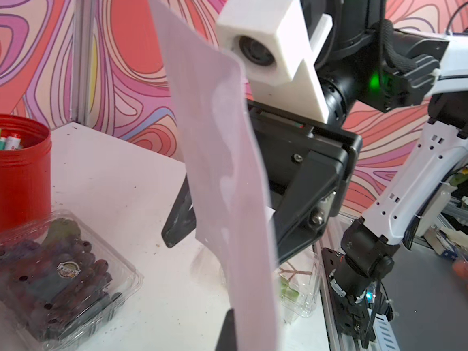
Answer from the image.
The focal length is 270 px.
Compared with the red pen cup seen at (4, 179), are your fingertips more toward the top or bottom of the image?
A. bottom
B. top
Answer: A
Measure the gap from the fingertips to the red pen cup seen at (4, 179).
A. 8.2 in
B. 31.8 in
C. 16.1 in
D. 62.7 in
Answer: C
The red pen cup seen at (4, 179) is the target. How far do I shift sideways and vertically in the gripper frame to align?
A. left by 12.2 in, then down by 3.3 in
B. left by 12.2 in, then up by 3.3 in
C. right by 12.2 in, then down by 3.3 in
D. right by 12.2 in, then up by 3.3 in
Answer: A
